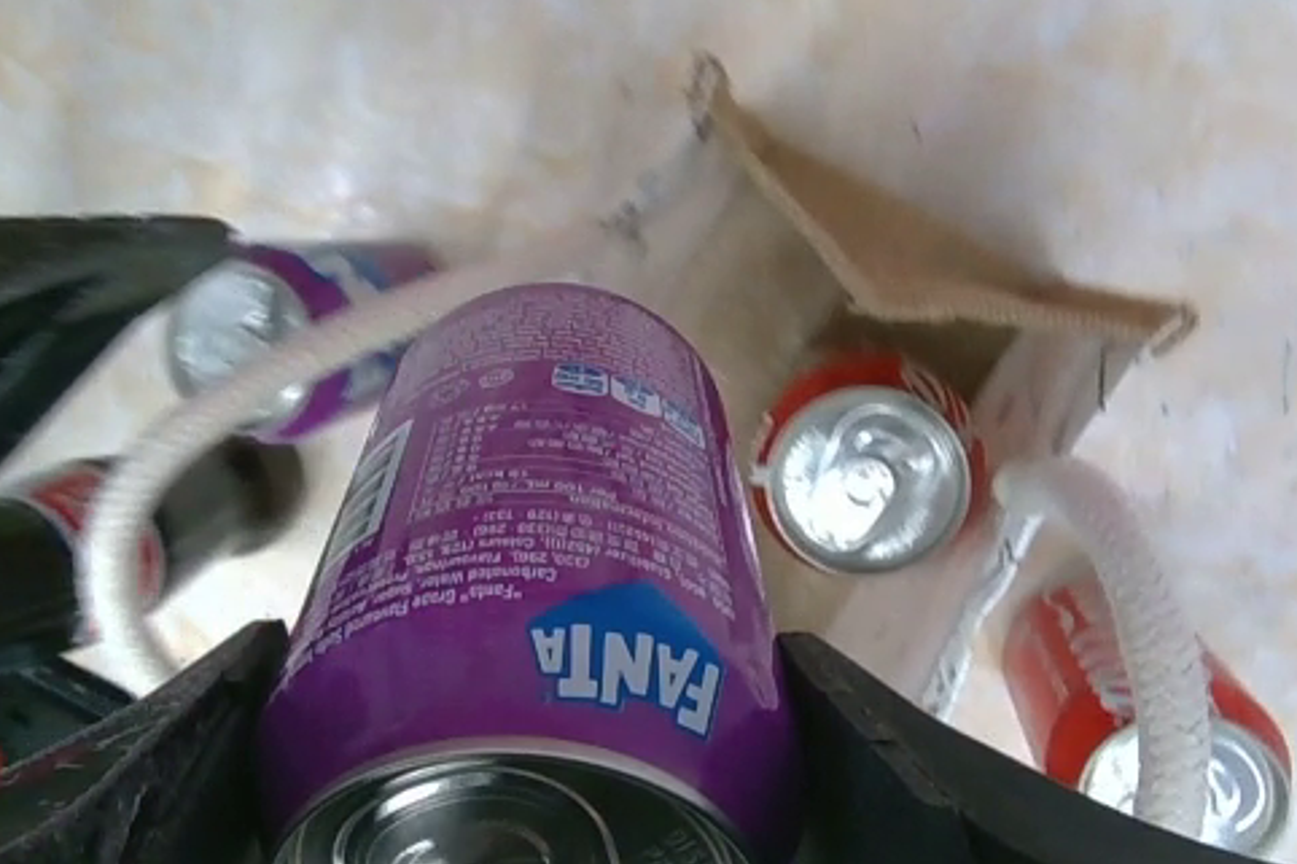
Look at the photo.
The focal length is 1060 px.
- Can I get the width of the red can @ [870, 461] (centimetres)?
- Just about 6.2 cm.
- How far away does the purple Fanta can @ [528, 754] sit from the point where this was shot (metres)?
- The camera is 0.097 m from the purple Fanta can @ [528, 754].
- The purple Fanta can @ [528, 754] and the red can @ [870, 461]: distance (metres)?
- Estimated: 0.212 m.
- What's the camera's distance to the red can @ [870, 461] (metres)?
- The camera is 0.288 m from the red can @ [870, 461].
